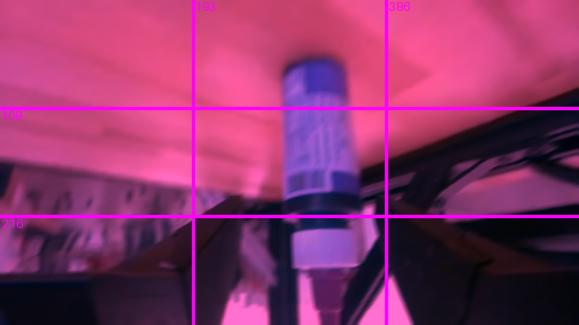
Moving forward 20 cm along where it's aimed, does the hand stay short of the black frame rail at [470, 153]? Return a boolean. False
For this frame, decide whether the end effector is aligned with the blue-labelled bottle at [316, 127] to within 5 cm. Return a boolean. True
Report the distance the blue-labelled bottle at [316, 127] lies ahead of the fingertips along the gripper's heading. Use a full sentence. Depth-wise, along the approach, the blue-labelled bottle at [316, 127] lies in front of the fingers by 3.5 cm.
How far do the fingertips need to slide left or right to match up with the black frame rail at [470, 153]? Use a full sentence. To be in line with the black frame rail at [470, 153], the fingertips should slide 12.4 cm right.
